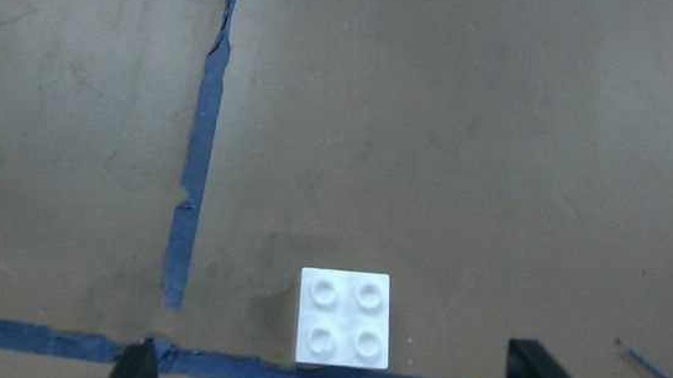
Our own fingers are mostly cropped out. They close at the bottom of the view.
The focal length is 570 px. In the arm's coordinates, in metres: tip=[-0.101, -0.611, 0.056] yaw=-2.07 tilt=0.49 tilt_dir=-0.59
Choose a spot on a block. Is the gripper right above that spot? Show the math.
Block: at (342, 309)
Where the gripper would land: (318, 364)
Error right in the image: about 0.010 m
Error up in the image: about 0.018 m
Image right, in the arm's axes = (cos(yaw), sin(yaw)) = (cos(-2.07), sin(-2.07)) = (-0.479, -0.878)
Image up, in the arm's axes = (-sin(yaw), cos(yaw)) = (0.878, -0.479)
Move = error right * image right + error up * image up = 0.010 * (-0.479, -0.878) + 0.018 * (0.878, -0.479) = (0.011, -0.017) m
Goal = tip + move = (-0.101, -0.611) + (0.011, -0.017) = (-0.090, -0.628) m
Distance to move = sqrt(0.011^2 + (-0.017)^2) = 0.02025 m
Lined up (within 0.02 m)? 0.02025 >= 0.02, so no
